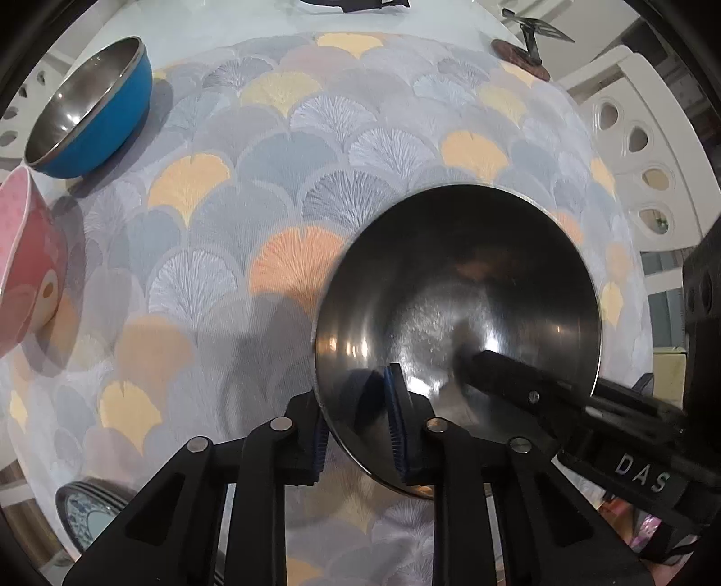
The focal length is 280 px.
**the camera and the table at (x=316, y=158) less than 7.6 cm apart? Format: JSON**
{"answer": false}

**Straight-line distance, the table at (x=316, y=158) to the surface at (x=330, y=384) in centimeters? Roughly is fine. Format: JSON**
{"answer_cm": 13}

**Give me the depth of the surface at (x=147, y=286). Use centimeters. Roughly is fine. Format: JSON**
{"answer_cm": 13}

